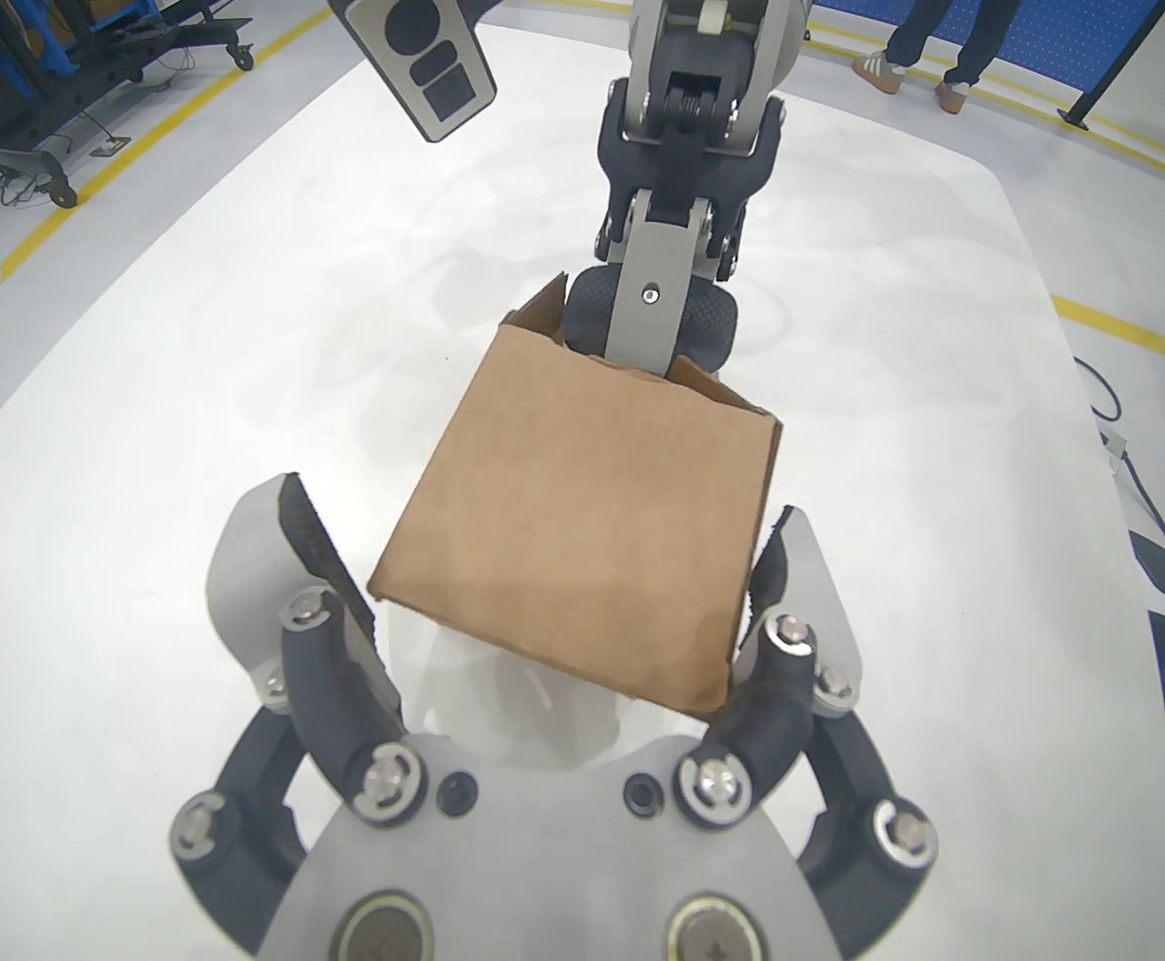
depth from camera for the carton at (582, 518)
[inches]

Somewhere near 4.0 inches.

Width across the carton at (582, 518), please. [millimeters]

It measures about 80 millimeters.

